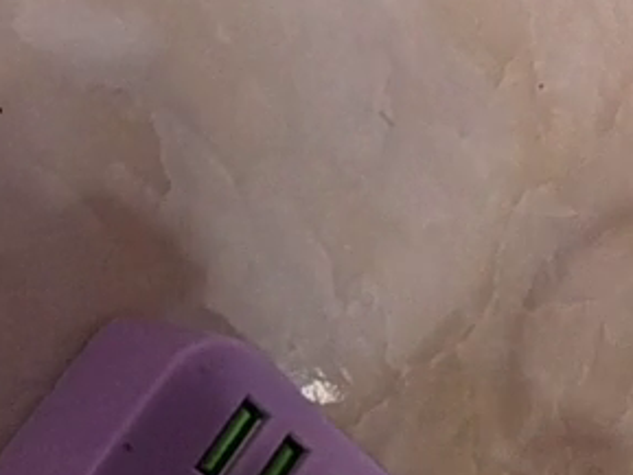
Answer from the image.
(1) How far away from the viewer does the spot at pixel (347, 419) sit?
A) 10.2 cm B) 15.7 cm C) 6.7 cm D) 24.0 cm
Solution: B) 15.7 cm
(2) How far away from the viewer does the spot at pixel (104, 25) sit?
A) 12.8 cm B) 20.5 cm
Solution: A) 12.8 cm
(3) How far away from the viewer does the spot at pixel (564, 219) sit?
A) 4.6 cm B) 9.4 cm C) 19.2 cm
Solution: C) 19.2 cm
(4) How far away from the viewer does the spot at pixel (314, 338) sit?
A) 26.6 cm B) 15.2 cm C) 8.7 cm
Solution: B) 15.2 cm
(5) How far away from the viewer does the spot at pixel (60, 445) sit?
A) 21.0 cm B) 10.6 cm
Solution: B) 10.6 cm
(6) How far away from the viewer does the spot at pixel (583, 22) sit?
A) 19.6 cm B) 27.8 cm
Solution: A) 19.6 cm
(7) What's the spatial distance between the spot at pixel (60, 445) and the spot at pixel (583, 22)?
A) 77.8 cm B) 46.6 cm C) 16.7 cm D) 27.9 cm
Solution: C) 16.7 cm
